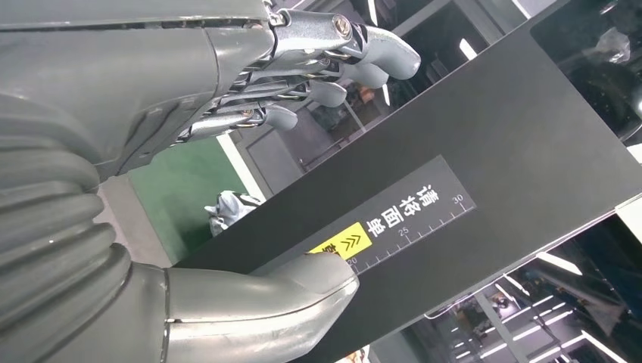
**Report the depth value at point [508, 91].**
approximately 255 millimeters

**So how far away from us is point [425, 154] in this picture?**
approximately 269 millimeters

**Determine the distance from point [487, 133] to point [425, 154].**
approximately 50 millimeters

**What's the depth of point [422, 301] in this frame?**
approximately 265 millimeters

